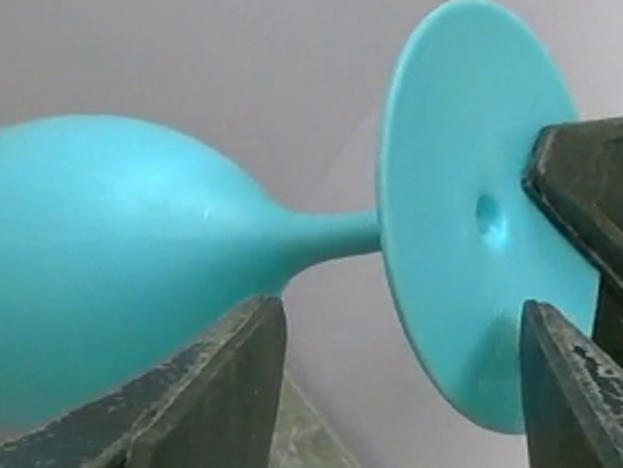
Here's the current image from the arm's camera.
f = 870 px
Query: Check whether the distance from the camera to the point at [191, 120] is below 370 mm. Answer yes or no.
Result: No.
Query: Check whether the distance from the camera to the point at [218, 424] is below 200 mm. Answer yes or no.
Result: Yes.
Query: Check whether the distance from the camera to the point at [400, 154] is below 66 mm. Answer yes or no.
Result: No.
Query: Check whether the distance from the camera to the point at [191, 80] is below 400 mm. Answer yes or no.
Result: No.
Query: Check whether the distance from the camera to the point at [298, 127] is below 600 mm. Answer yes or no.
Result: No.
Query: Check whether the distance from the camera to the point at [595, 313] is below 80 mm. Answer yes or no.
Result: No.
